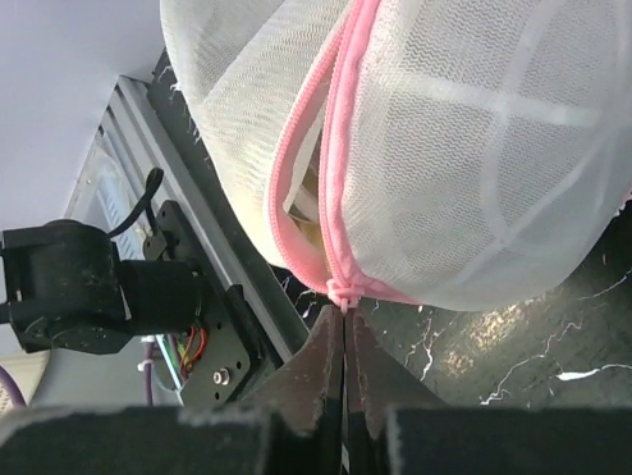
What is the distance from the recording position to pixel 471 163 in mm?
118

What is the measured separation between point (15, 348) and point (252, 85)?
28.8cm

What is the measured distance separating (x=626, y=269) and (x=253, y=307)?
10.64 inches

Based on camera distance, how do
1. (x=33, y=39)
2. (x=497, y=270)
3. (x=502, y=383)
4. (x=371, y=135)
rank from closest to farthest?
(x=371, y=135) → (x=497, y=270) → (x=502, y=383) → (x=33, y=39)

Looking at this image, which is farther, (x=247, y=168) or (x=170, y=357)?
(x=170, y=357)

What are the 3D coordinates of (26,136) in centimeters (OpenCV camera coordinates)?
(-33.9, -11.8, 61.0)

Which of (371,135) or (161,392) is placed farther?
(161,392)

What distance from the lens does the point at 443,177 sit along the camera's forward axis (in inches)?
4.69

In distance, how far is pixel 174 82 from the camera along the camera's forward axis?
521mm

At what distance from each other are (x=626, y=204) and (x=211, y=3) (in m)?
0.190

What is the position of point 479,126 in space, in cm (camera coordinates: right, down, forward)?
(3.8, -2.6, 11.4)

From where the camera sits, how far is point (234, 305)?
1.351 ft

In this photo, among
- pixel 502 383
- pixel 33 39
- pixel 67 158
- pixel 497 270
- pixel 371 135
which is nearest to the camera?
pixel 371 135

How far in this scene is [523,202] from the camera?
4.91 inches

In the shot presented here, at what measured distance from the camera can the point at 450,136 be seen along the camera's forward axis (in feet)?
0.377

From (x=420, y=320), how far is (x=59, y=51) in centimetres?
50.1

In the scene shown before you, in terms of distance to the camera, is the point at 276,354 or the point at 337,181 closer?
the point at 337,181

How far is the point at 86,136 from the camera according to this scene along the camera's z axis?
0.645 metres

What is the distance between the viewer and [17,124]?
0.596 metres

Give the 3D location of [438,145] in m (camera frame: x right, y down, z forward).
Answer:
(0.029, -0.021, 0.116)

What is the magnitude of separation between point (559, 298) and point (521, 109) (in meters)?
0.150

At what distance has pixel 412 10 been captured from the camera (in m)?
0.104

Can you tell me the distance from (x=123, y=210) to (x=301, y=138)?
0.490m
